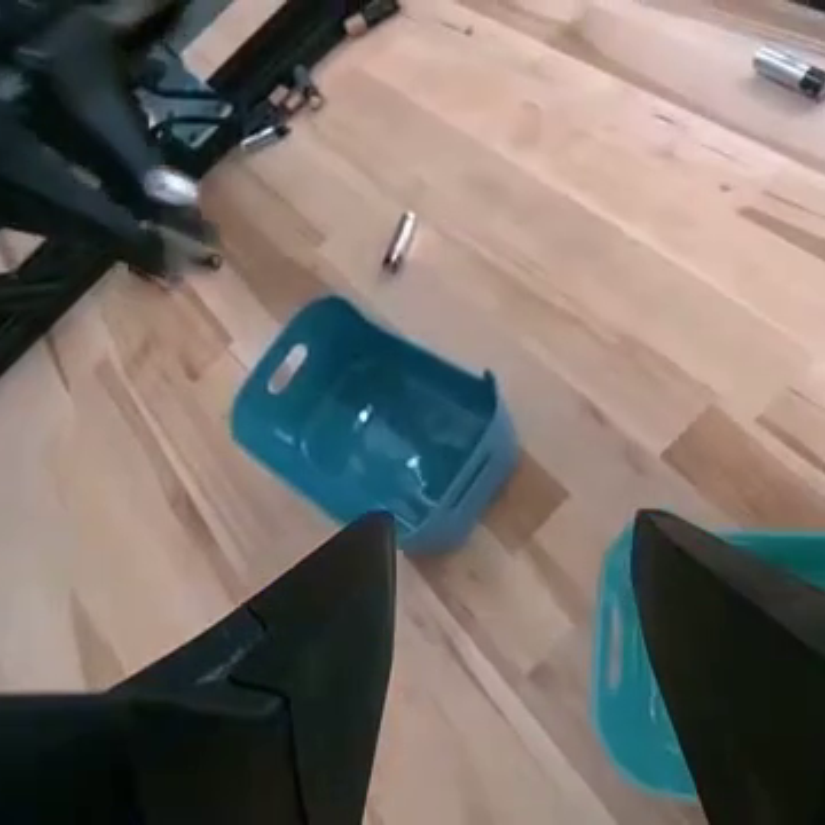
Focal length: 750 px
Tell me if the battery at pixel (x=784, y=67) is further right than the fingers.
Yes.
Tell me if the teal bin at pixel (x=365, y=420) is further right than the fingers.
No.
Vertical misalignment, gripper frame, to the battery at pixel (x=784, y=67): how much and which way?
Target offset 9.3 cm up.
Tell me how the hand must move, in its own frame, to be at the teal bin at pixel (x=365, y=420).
The gripper should go 6.7 cm left, 10.9 cm down and 33.0 cm forward.
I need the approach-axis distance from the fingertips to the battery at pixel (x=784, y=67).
Approximately 38.0 cm.
